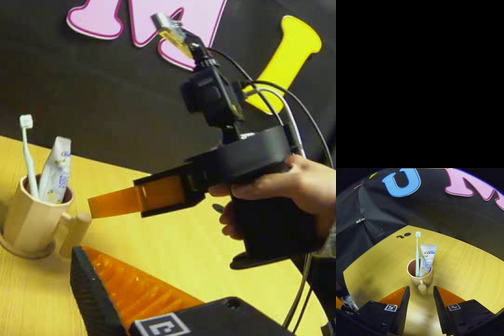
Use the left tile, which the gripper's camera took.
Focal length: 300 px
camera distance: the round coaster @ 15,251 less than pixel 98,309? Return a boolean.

false

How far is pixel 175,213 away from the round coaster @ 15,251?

My estimate is 434 mm.

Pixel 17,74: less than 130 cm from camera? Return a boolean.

true

